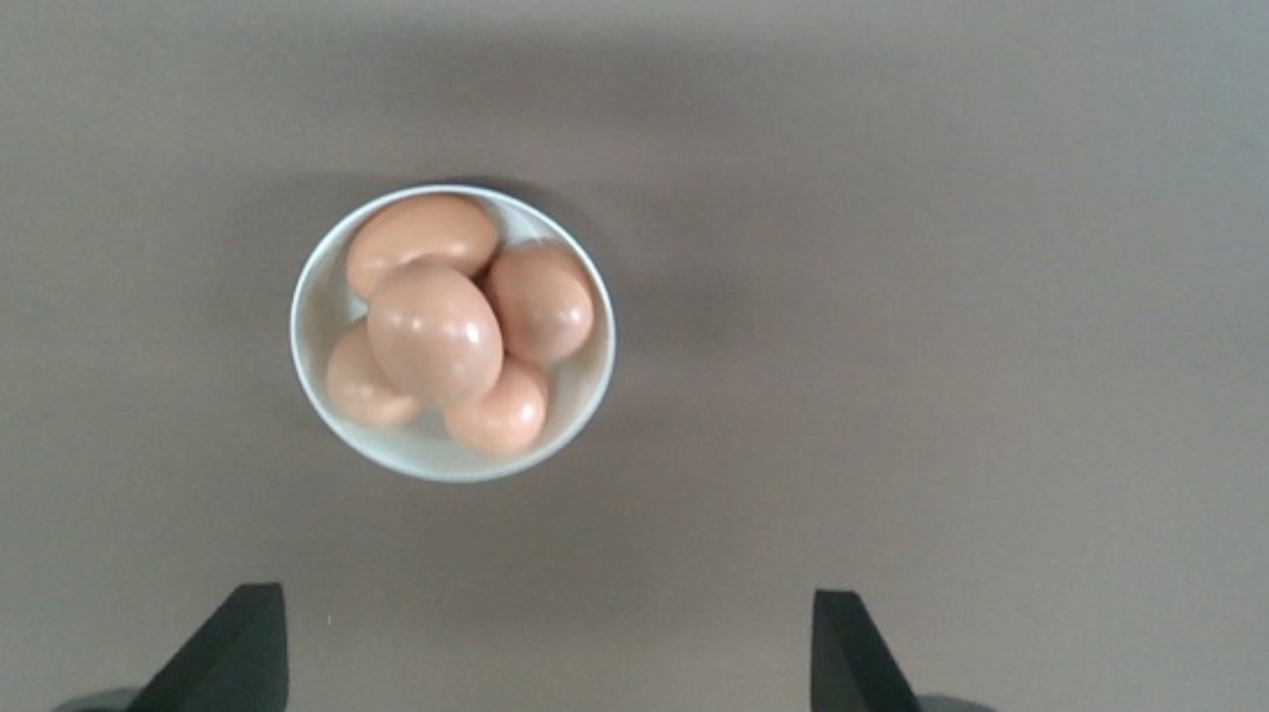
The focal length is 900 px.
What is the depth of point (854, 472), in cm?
41.6
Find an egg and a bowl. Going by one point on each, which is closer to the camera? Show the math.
Egg: pixel (431, 322), depth ≈ 30.8 cm
Bowl: pixel (419, 449), depth ≈ 35.3 cm
Comparison: 30.8 < 35.3
Closer to the camera: egg
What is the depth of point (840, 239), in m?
0.376
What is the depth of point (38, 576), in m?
0.404
